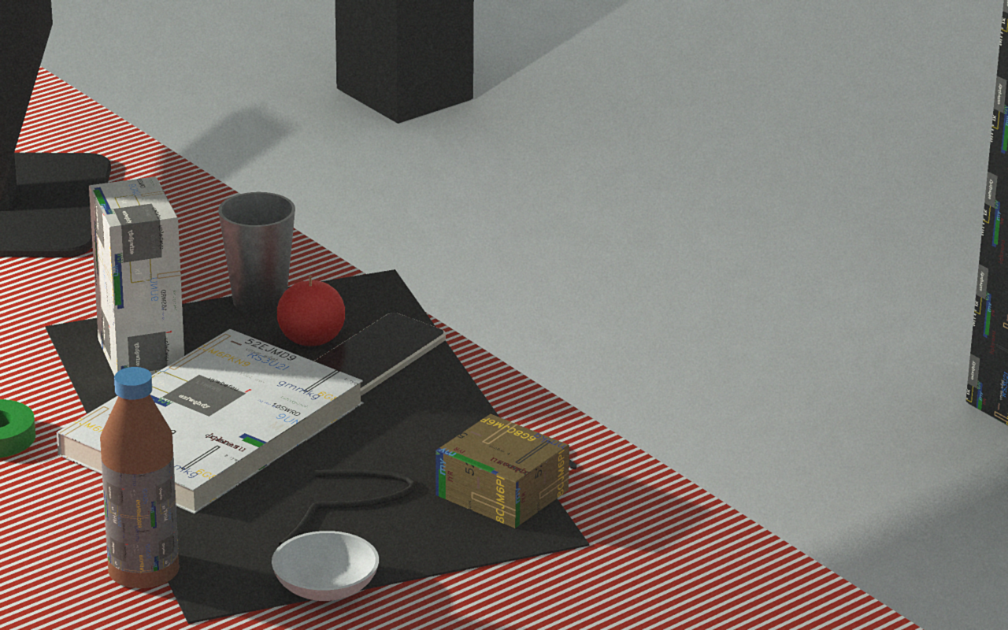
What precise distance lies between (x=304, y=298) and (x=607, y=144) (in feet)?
8.277

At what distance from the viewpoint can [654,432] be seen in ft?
14.851

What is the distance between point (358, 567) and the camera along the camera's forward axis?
257.9cm

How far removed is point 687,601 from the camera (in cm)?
255.8

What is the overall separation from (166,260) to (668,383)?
193.1cm

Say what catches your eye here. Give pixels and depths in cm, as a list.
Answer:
- box (136,274): 280.6 cm

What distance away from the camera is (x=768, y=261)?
499.8 cm

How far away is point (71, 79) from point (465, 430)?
302.4 centimetres

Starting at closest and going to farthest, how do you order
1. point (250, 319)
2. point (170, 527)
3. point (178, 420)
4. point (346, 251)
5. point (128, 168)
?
point (170, 527)
point (178, 420)
point (250, 319)
point (128, 168)
point (346, 251)

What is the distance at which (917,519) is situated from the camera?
170.44 inches

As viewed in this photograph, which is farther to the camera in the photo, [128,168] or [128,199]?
[128,168]

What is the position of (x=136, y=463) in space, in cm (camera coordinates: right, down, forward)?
(-29.7, 12.0, 250.5)

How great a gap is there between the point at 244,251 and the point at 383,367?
18.4 cm

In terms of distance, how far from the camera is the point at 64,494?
105.99 inches

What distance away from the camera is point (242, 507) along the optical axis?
2.673 metres

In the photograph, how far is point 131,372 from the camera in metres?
2.504

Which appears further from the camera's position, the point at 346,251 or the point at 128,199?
the point at 346,251

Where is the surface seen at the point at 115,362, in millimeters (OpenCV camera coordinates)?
(-357, 44, 2851)
